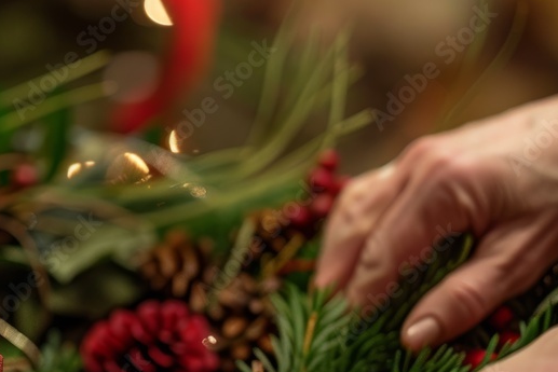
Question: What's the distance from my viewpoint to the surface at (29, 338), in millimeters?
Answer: Roughly 496 mm.

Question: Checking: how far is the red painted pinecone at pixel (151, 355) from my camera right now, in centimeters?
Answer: Roughly 45.5 cm.

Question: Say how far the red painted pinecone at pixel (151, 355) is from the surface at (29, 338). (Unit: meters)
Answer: Roughly 0.067 m.

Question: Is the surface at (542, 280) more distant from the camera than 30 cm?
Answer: Yes.

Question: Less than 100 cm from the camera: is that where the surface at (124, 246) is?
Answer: Yes.

